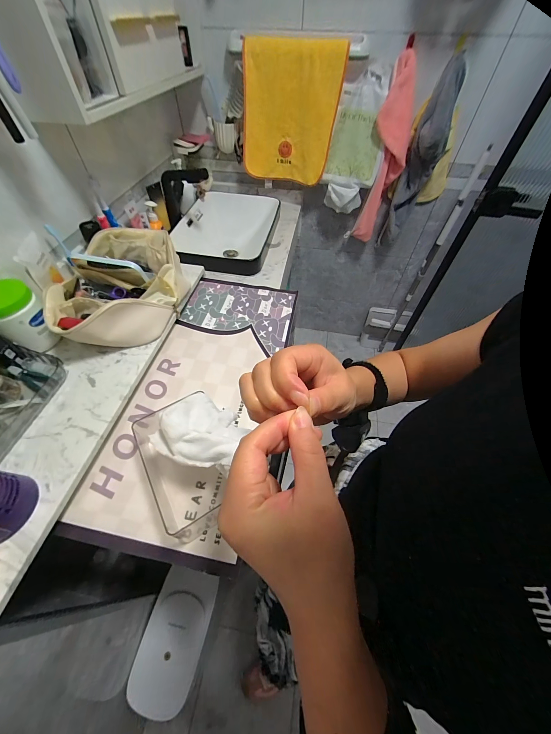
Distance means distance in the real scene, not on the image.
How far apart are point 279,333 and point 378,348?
957 mm

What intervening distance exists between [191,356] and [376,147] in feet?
2.753

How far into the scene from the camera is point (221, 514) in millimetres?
138

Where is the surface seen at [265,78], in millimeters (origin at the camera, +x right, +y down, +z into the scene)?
(-26, -787, 735)

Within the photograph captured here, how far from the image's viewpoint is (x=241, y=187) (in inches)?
39.87

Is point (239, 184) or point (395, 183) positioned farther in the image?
point (239, 184)

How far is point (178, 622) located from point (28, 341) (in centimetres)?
74.2

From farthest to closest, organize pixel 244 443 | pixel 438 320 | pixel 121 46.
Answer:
pixel 438 320
pixel 121 46
pixel 244 443

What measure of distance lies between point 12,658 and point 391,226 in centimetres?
130.1

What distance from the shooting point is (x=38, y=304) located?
47.4cm

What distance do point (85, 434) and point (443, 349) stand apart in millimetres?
525

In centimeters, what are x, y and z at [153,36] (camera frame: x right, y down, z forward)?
(-24.9, -67.6, 55.0)

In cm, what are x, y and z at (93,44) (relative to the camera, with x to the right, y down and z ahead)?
(-32.7, -58.0, 48.3)

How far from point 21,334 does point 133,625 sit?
0.680m

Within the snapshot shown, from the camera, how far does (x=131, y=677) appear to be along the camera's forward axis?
60.7cm

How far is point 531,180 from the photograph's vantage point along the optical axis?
0.723 m

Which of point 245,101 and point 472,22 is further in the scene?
point 245,101

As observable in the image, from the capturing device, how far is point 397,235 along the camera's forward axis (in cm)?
98.9

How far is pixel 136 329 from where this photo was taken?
51.6 cm

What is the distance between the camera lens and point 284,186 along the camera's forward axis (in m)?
0.988

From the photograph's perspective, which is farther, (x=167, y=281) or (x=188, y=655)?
(x=188, y=655)

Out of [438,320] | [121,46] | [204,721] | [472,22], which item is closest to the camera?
[121,46]

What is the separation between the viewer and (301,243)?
1.169m
